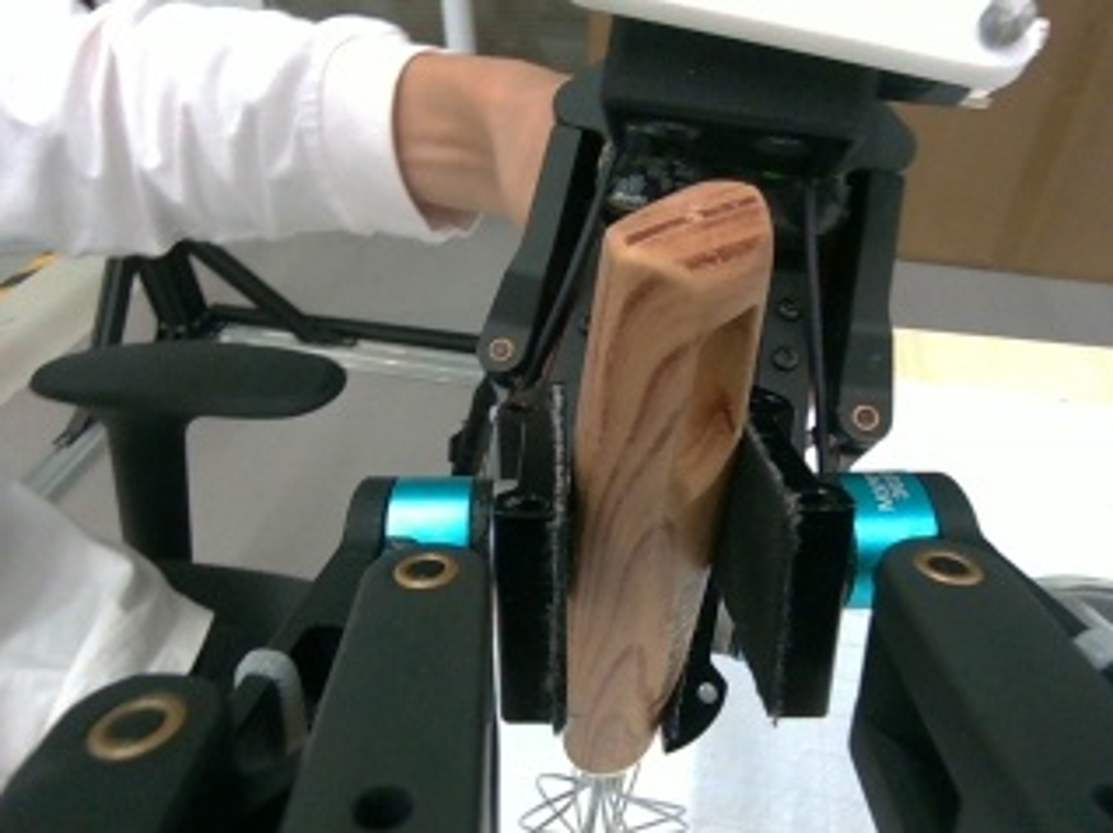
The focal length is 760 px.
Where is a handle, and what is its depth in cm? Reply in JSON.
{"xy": [666, 400], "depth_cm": 8.2}
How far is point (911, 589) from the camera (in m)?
0.068
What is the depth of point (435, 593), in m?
0.068
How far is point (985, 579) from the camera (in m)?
0.069
